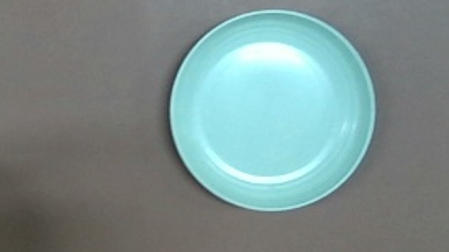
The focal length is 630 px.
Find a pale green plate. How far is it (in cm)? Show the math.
Location: (272, 108)
Opposite edges: (167, 111), (376, 111)
Apparent span = 376 - 167 = 209 px
Actual span ≈ 20.4 cm
Depth = focal length × actual span / apparent span = 630 × 20.4 / 209 = 61.5 cm
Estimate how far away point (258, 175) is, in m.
0.64
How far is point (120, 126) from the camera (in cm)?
64.8
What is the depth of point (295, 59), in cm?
62.6
